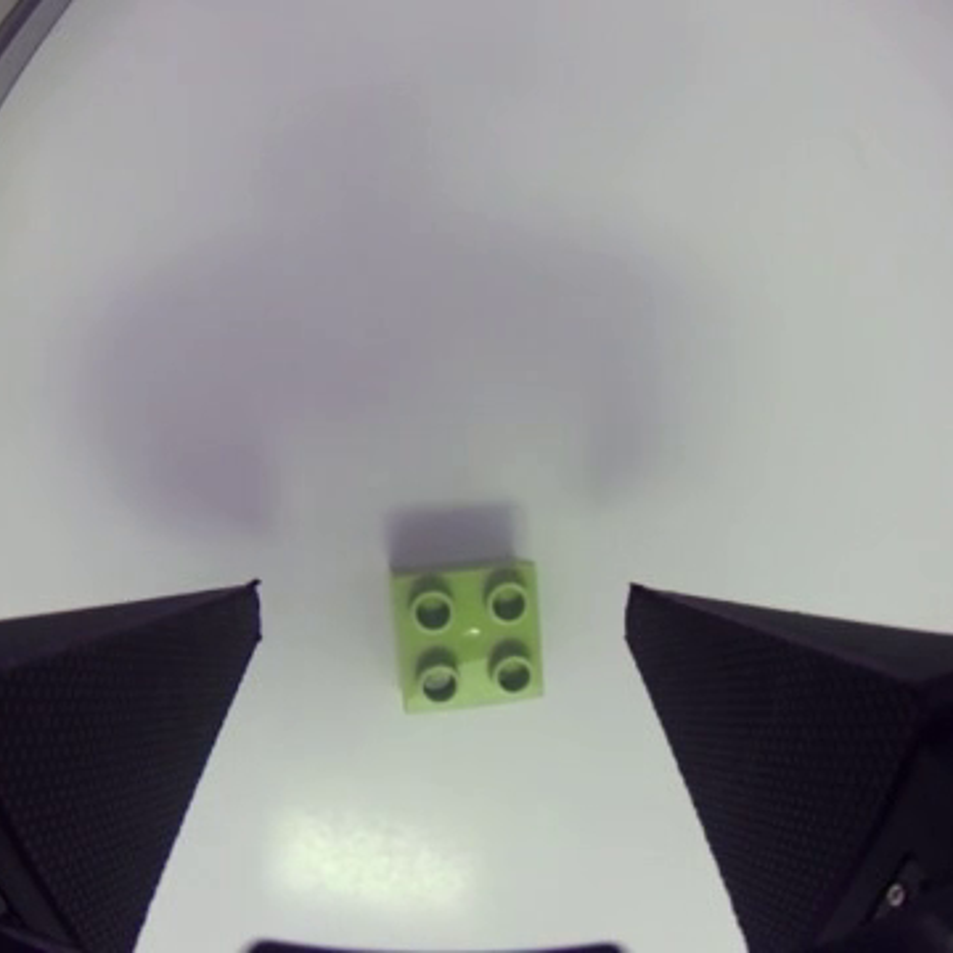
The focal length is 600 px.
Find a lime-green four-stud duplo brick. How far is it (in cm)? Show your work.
Position in the image: (472, 639)
Opposite edges: (398, 640), (537, 624)
Size in the image = sqrt((537 - 398)^2 + (640 - 624)^2) = 140 px
Actual size: about 3.1 cm
Distance from the camera = focal length * actual size / size in the image = 600 * 3.1 / 140 = 13.3 cm
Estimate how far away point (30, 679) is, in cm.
4.4
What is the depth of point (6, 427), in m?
0.13
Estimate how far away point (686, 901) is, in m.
0.14
